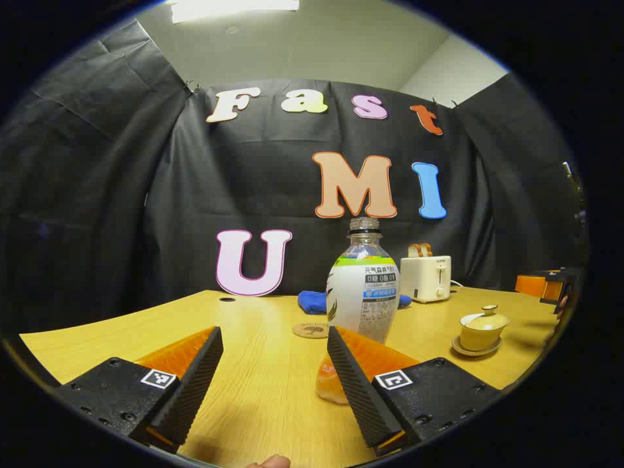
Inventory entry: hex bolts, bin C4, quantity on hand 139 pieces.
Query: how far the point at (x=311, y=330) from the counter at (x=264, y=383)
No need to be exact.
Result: 8 in.
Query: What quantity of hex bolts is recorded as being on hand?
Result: 139 pieces
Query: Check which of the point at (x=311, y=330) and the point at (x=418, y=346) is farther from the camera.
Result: The point at (x=311, y=330).
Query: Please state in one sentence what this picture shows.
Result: The picture shows a wide-angle view past two gripper fingers of a wooden table holding a bottle, a toaster and a lidded cup, with colourful letters on a black backdrop.
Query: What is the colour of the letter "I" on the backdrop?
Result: The letter "I" is blue.
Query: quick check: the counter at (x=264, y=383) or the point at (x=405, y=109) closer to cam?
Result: The counter at (x=264, y=383).
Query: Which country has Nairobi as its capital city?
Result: Kenya
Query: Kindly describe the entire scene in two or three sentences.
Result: A gripper with black and orange fingers extends over a light wooden table on which a labelled plastic bottle stands near the centre. Behind the bottle are a white toaster containing bread and some blue material, while a lidded cup on a saucer sits to the right. Black fabric covers the walls and bears large coloured letters reading "Fast UMI".
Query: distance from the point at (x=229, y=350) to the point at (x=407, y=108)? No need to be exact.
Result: 59 in.
